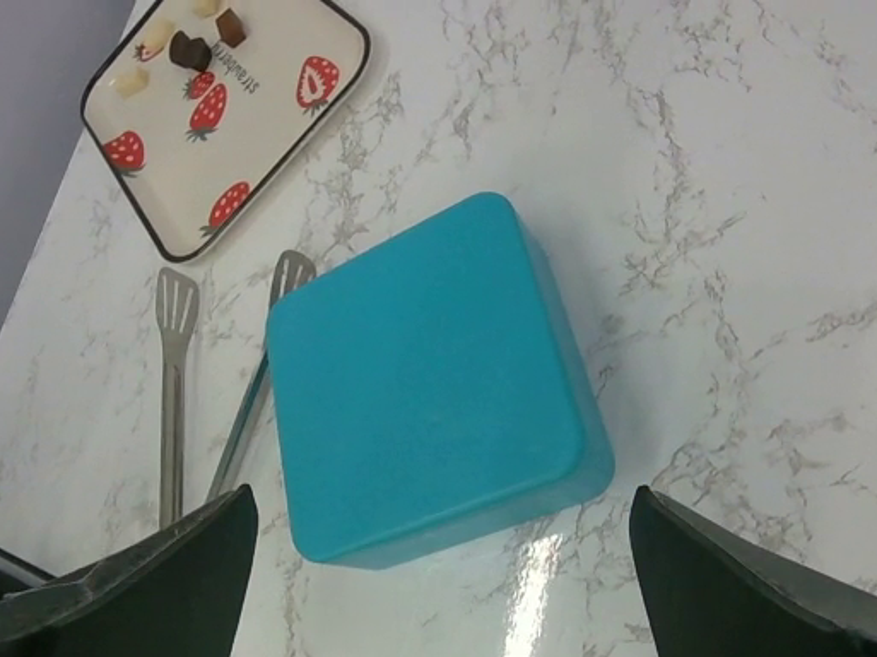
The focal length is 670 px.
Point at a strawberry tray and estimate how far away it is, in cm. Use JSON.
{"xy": [190, 141], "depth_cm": 65.3}
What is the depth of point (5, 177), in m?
0.75
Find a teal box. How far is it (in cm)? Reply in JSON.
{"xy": [438, 414], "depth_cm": 36.5}
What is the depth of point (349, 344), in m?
0.41
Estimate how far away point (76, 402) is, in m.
0.63
